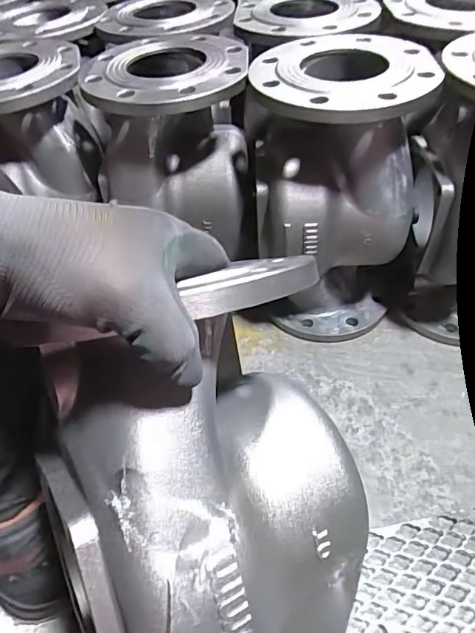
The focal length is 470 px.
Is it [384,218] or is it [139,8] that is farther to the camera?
[139,8]

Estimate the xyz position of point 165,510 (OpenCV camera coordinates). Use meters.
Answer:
(-0.038, 0.101, 0.248)

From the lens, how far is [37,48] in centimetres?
67.6

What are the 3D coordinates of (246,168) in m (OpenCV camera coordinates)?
(0.012, -0.200, 0.641)

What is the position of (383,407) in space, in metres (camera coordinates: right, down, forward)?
(0.200, 0.125, 0.651)

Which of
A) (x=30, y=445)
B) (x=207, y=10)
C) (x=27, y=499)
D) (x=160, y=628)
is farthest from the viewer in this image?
(x=207, y=10)

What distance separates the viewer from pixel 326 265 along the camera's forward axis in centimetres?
64.1

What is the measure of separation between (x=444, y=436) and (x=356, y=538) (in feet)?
1.123

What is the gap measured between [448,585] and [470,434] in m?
0.196

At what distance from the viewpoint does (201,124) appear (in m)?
0.609

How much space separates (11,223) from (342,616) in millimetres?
337

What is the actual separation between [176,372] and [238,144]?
1.576 ft

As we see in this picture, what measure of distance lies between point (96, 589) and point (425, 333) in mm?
590

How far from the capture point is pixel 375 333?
0.732 metres

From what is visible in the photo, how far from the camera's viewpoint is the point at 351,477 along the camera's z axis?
1.071 feet

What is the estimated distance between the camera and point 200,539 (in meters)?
0.251

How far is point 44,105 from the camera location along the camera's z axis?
1.938 feet

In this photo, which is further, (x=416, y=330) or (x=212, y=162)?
(x=416, y=330)

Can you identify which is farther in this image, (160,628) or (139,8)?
(139,8)

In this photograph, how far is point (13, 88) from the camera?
1.866 ft

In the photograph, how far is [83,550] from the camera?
25.2cm

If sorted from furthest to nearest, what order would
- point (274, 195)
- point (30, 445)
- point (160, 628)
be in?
point (274, 195), point (30, 445), point (160, 628)

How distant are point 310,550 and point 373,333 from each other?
1.556 ft
